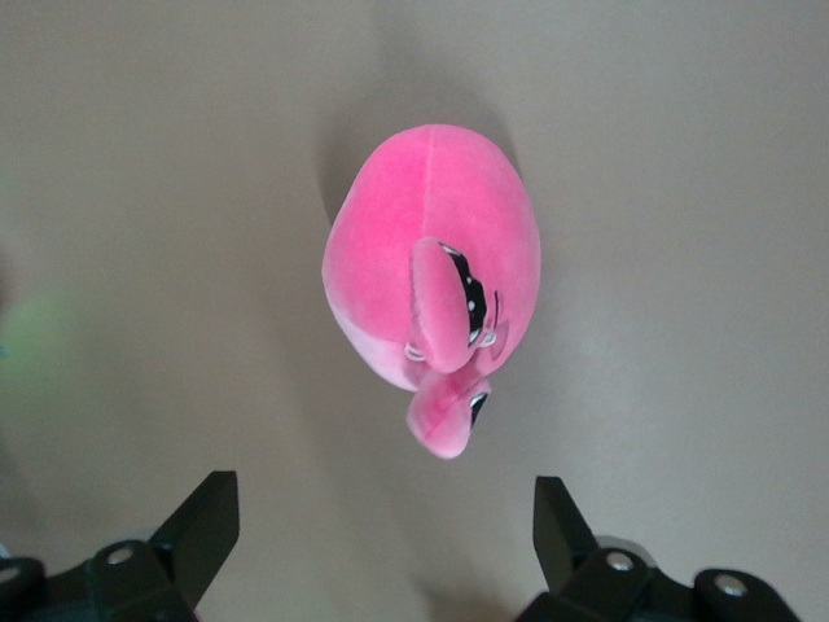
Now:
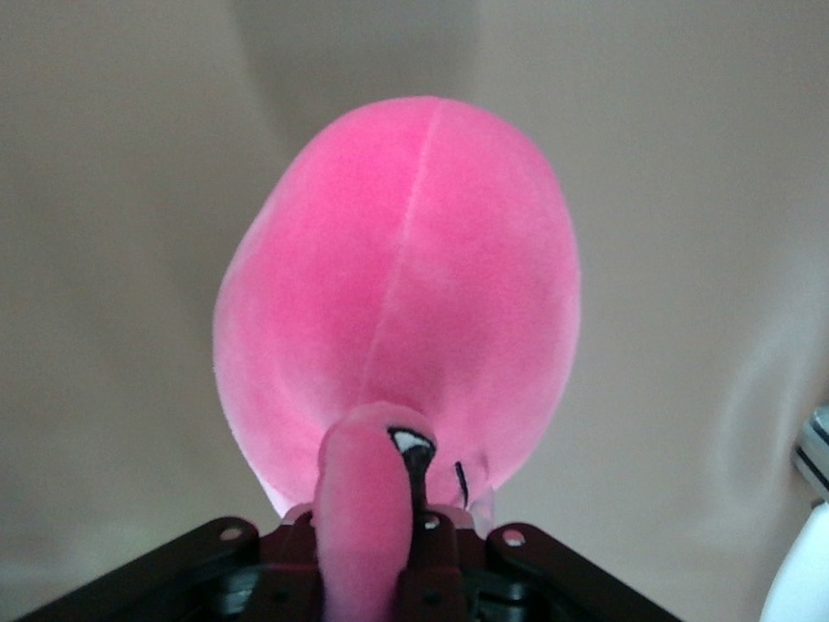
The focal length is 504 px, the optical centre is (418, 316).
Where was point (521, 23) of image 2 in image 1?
[617, 285]
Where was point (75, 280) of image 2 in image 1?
[236, 469]
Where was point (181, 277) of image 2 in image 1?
[322, 469]
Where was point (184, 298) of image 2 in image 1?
[323, 485]
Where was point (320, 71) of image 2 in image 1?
hidden
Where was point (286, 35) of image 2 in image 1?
hidden
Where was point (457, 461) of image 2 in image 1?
moved
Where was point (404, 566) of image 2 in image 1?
on the gripper
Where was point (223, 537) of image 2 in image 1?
on the gripper
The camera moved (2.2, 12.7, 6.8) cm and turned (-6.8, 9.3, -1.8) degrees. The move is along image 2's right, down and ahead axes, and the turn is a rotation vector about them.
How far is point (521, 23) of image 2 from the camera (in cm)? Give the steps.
Match in image 1: (617, 285)
Lens distortion: small
With the camera's turn undone = (617, 285) rotated by (6.8, -9.3, 1.8) degrees = (531, 232)
Shift in y = 232 - 23 = 209 px
Pixels from centre = 232 - 316 = -84 px
Depth = (focal length × move down - pixels from centre × move ahead) / shift = (504 × 12.7 - (-84) × 6.8) / 209 = (6400.8 - (-571.2)) / 209 = 6972 / 209 = 33.4 cm
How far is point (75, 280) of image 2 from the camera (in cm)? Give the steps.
Match in image 1: (236, 469)
Lens distortion: small
With the camera's turn undone = (236, 469) rotated by (6.8, -9.3, 1.8) degrees = (140, 407)
Shift in y = 407 - 280 = 127 px
Pixels from centre = 407 - 316 = 91 px
Depth = (focal length × move down - pixels from centre × move ahead) / shift = (504 × 12.7 - 91 × 6.8) / 127 = (6400.8 - 618.8) / 127 = 5782 / 127 = 45.5 cm
